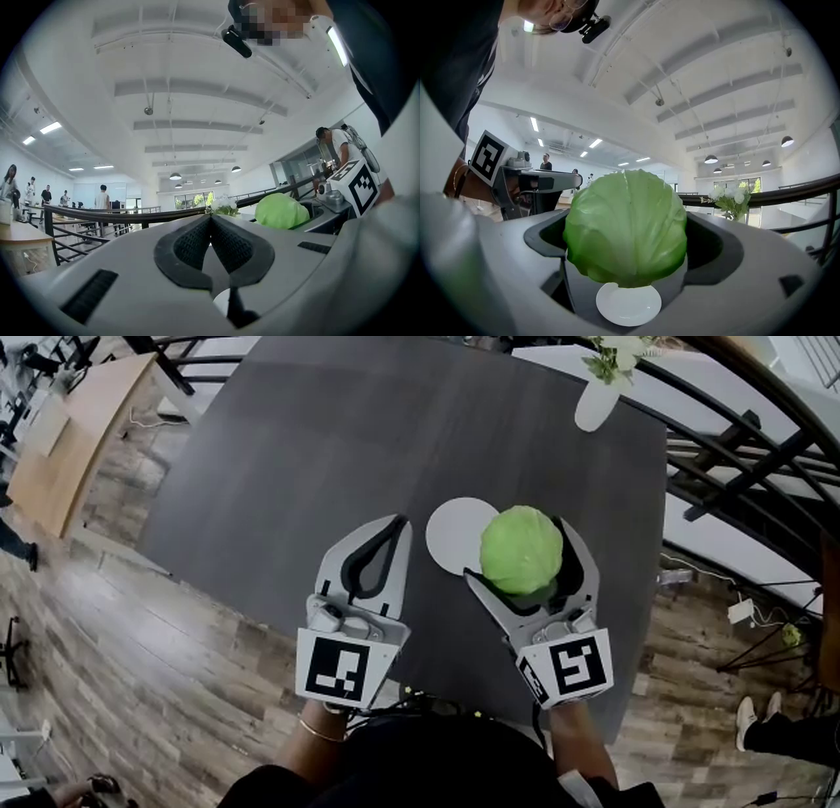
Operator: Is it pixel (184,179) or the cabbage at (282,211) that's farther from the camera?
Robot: Farther: pixel (184,179)
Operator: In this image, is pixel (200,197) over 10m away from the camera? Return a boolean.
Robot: false
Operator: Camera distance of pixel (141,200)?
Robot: Roughly 4.25m.
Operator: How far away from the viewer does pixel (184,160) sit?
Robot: Maybe 5.86m.
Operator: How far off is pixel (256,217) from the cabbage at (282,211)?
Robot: roughly 0.05m
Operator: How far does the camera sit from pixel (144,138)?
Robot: I'd say 3.54m.
